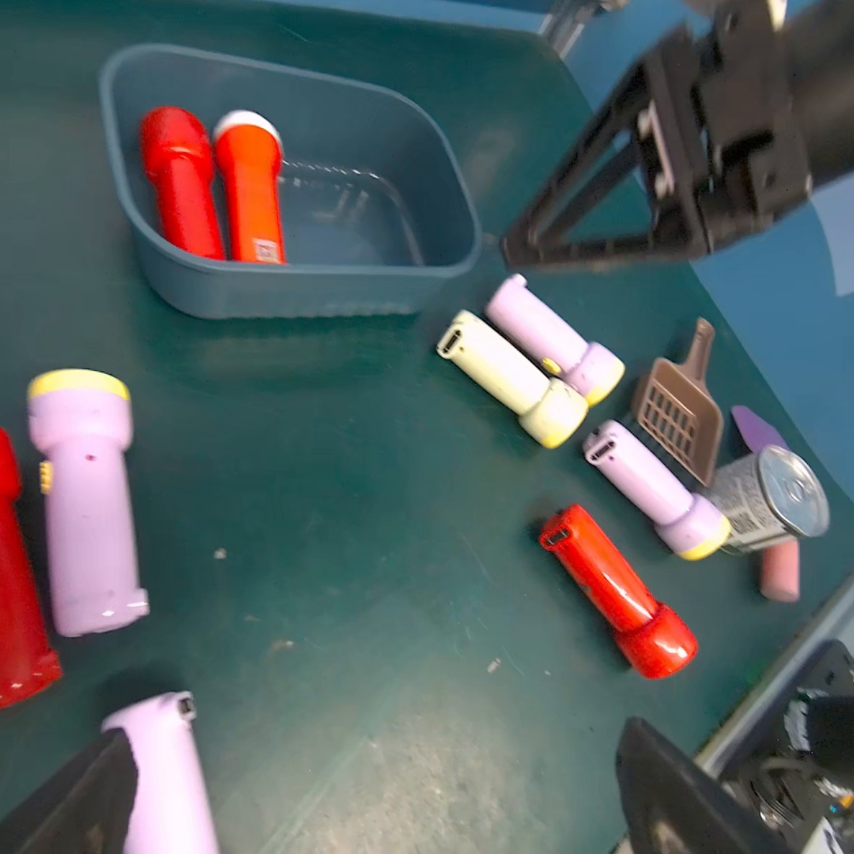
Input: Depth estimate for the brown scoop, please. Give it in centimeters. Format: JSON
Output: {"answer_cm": 46}
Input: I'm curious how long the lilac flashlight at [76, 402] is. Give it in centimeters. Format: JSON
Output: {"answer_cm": 11}
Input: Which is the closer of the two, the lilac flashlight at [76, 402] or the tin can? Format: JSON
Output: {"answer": "lilac flashlight"}
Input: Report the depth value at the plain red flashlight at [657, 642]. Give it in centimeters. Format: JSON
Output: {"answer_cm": 32}
